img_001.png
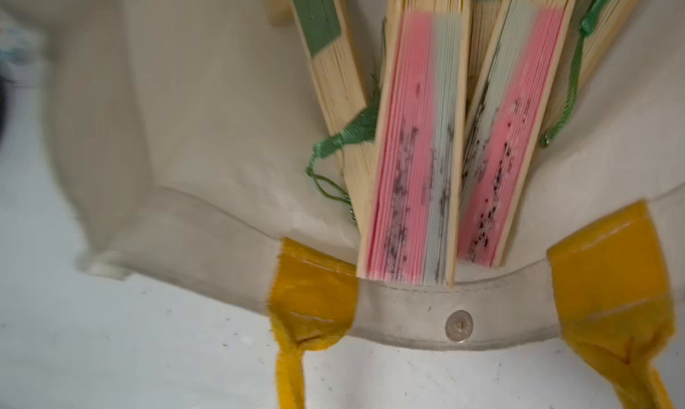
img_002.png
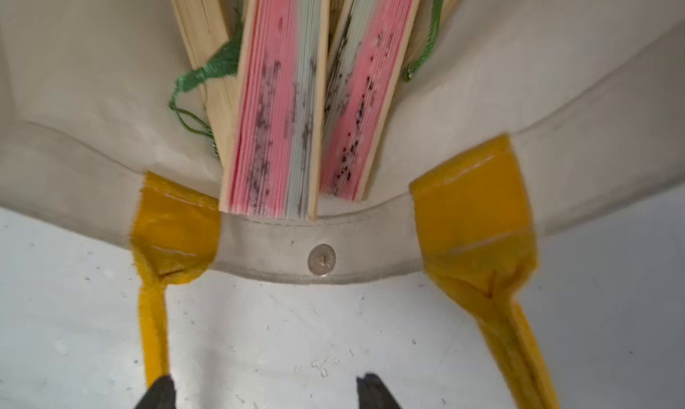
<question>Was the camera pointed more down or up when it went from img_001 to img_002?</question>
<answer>down</answer>
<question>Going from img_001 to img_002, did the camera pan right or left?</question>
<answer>right</answer>
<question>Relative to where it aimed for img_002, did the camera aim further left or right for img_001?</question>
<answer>left</answer>
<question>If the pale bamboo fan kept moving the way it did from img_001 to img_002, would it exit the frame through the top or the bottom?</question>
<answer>the top</answer>
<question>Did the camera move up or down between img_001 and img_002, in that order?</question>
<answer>down</answer>
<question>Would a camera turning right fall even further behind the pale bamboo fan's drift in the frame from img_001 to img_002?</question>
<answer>yes</answer>
